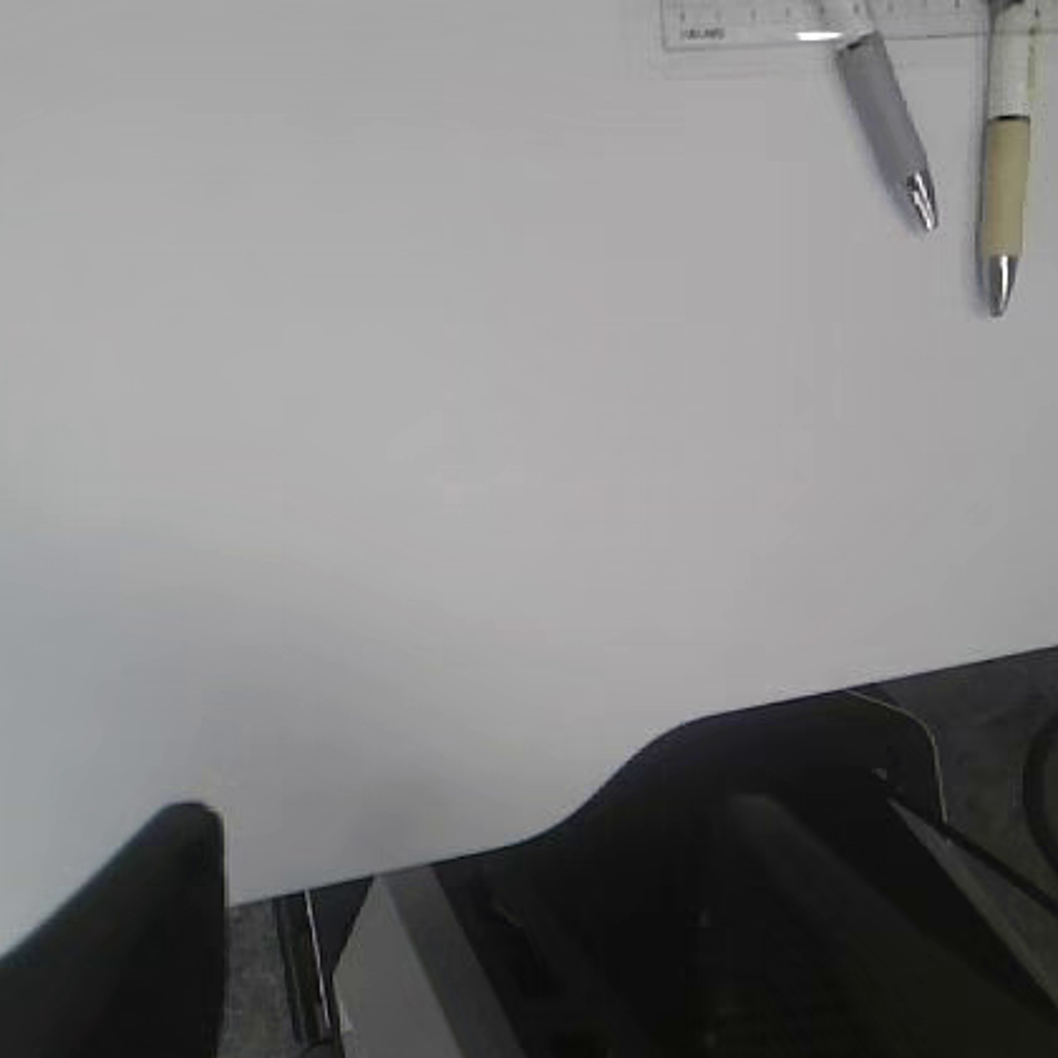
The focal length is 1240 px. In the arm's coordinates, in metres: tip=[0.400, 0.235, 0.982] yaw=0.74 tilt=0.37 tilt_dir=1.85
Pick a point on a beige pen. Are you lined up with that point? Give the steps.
Beige pen: at (1011, 69)
Spot straight below the gripper: (322, 649)
Error right in the image ≈ 0.191 m
Error up in the image ≈ 0.164 m
Image right, in the arm's axes = (cos(yaw), sin(yaw)) = (cos(0.74), sin(0.74)) = (0.738, 0.674)
Image up, in the arm's axes = (-sin(yaw), cos(yaw)) = (-0.674, 0.738)
Move = error right · image right + error up · image up = 0.191 · (0.738, 0.674) + 0.164 · (-0.674, 0.738) = (0.030, 0.250) m
Target = tip + move = (0.400, 0.235) + (0.030, 0.250) = (0.430, 0.485) m
Distance to move = √(0.030² + 0.250²) = 0.252 m
Lined up (within 0.02 m)? 0.252 ≥ 0.02, so no
